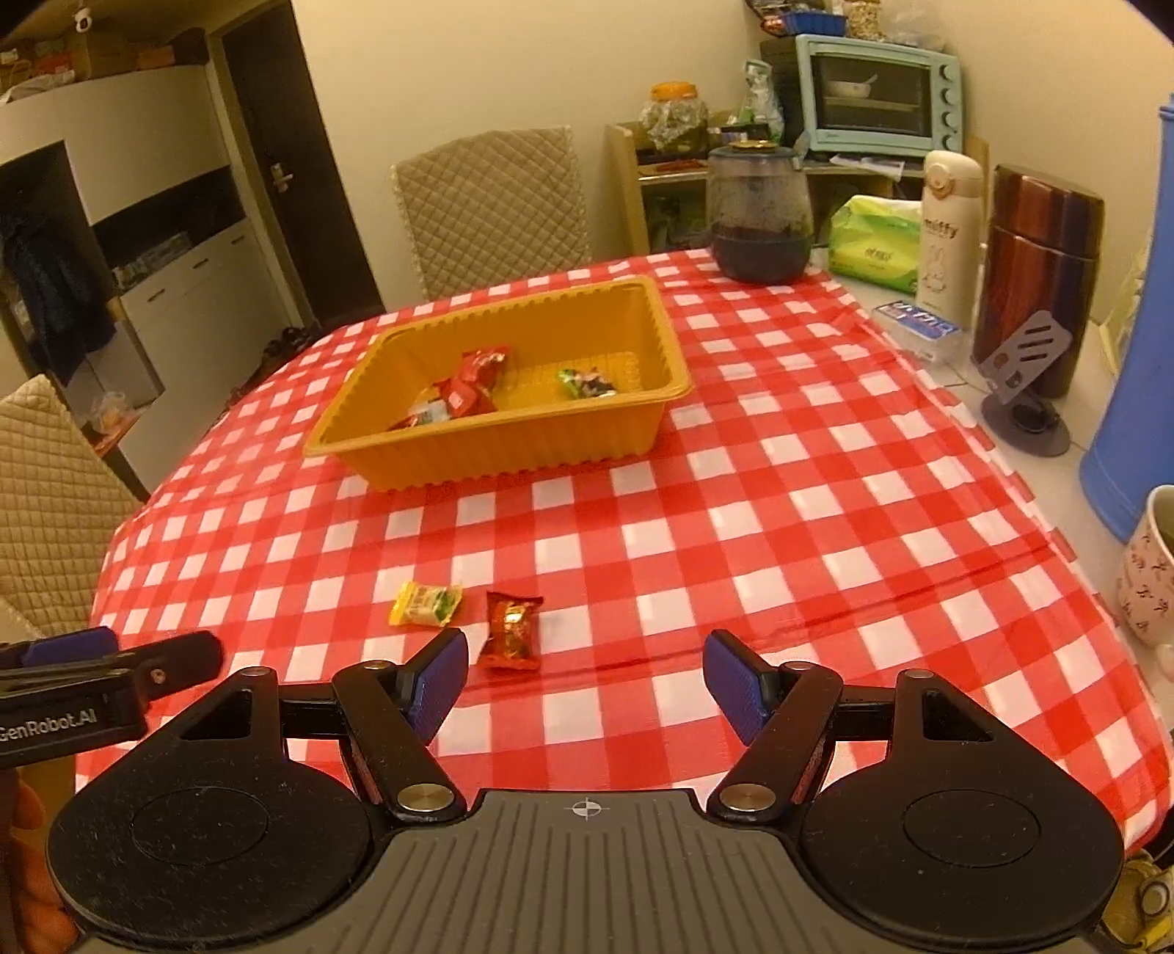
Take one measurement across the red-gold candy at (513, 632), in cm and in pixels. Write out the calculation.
Physical size ≈ 2.5 cm
Edges: (488, 630), (535, 634)
Size in pixels = √((535 − 488)² + (634 − 630)²) = 47 px
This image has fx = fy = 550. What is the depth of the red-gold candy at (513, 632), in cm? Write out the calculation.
Distance = focal length × physical size ÷ size in pixels = 550 × 2.5 ÷ 47 = 29.3 cm
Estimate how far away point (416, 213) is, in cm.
110.0
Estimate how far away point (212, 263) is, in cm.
210.6
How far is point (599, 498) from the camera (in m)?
0.362
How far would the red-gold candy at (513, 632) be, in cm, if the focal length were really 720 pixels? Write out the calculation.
Distance = focal length × physical size ÷ size in pixels = 720 × 2.5 ÷ 47 = 38.3 cm
